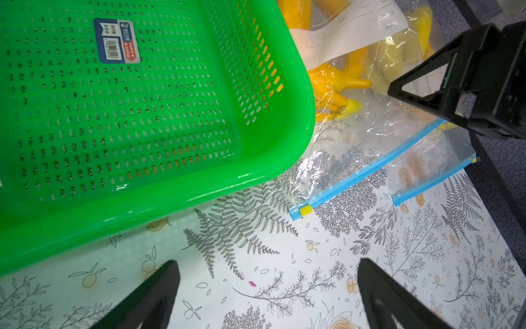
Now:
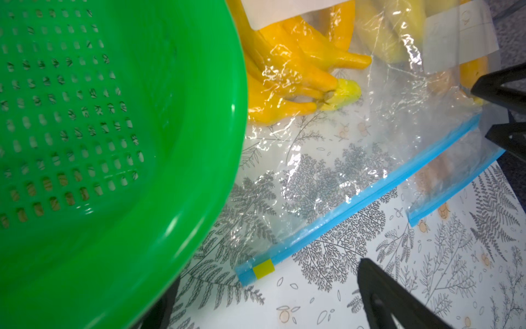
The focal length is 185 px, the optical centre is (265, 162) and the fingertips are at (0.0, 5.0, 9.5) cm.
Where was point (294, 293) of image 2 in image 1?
[316, 234]
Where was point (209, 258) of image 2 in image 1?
[266, 203]
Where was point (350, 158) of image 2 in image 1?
[352, 155]
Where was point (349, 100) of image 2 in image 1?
[354, 112]
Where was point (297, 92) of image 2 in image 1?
[324, 107]
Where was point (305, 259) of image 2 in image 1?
[323, 215]
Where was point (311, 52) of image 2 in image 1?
[331, 81]
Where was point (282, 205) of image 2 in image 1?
[307, 179]
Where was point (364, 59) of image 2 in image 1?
[366, 82]
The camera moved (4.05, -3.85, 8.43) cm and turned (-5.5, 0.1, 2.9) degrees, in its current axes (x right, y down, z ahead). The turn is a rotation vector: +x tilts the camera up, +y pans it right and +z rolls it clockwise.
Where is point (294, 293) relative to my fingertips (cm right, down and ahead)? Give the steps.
Match in image 1: (316, 234)
Lens distortion: small
Corrected for the turn = (316, 234) rotated by (5.5, -0.1, -2.9) degrees = (317, 212)
Shift in y = 212 − 293 = -81 px
Pixels from centre = 212 − 162 = 50 px
Depth = (focal length × move down − pixels from centre × move ahead) ÷ shift = (185 × (-3.85) − 50 × 8.43) ÷ (-81) = (-712.25 − 421.5) ÷ (-81) = -1133.75 ÷ (-81) = 14.0 cm
Right of the camera ≈ 2.2 cm
Down from the camera ≈ 9.2 cm
From the fingertips = (right, down, depth) − fingertips = (2.2, 9.2, 14.0) − (0.0, 5.0, 9.5) = (2.2, 4.2, 4.5) cm
Between the fingers? no
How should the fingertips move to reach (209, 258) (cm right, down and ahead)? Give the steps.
Match in image 1: (266, 203)
Lens distortion: small
Corrected for the turn = (266, 203) rotated by (5.5, -0.1, -2.9) degrees = (267, 185)
Shift in y = 185 − 258 = -73 px
Pixels from centre = 185 − 162 = 23 px
Depth = (focal length × move down − pixels from centre × move ahead) ÷ shift = (185 × (-3.85) − 23 × 8.43) ÷ (-73) = (-712.25 − 193.89) ÷ (-73) = -906.14 ÷ (-73) = 12.4 cm
Right of the camera ≈ -3.7 cm
Down from the camera ≈ 6.0 cm
From the fingertips = (right, down, depth) − fingertips = (-3.7, 6.0, 12.4) − (0.0, 5.0, 9.5) = (-3.7, 1.0, 2.9) cm
Between the fingers? no
